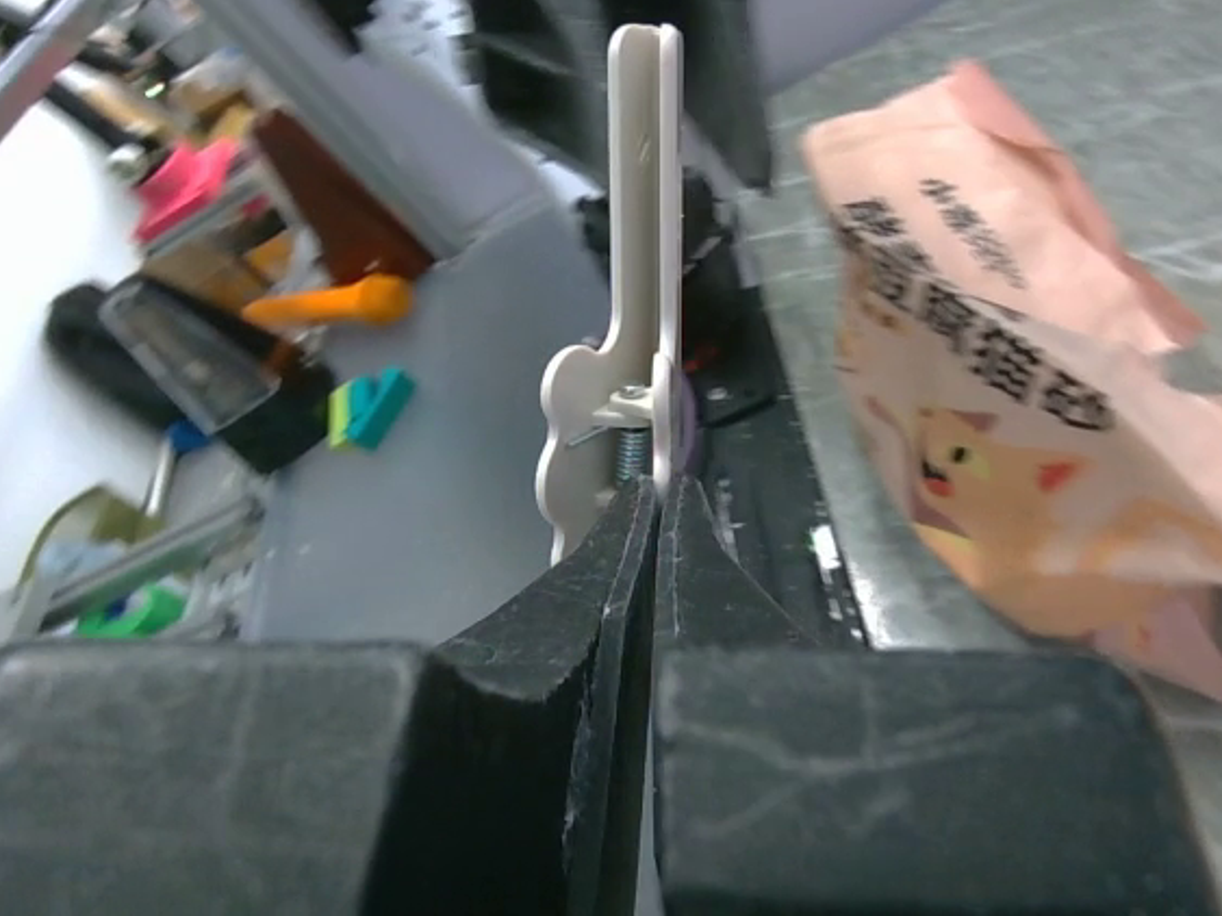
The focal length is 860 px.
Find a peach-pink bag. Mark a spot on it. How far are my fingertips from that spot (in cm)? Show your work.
Where the fingertips would meet: pixel (662, 496), depth ≈ 14.9 cm
Peach-pink bag: pixel (1090, 493), depth ≈ 32.8 cm
Forward = object depth - fingertip depth = 32.8 - 14.9 = 17.9 cm
Right of the fingertips ≈ 15.9 cm
Down from the fingertips ≈ 2.2 cm
Distance = √(forward² + right² + down²) = √(17.9² + 15.9² + 2.2²) = 24.0 cm
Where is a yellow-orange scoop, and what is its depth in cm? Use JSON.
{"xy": [380, 298], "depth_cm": 83.9}
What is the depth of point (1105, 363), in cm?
30.5
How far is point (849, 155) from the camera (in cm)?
40.1
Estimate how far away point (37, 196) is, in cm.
263.0
